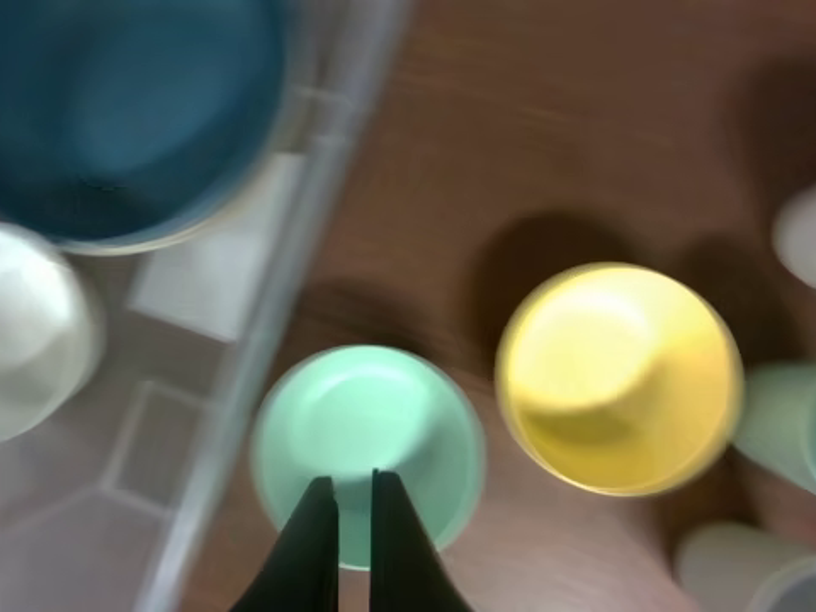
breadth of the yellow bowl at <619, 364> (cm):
12.5
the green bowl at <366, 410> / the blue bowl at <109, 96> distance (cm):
24.9
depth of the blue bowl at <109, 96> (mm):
335
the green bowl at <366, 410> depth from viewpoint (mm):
341
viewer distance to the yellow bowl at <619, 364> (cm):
33.3
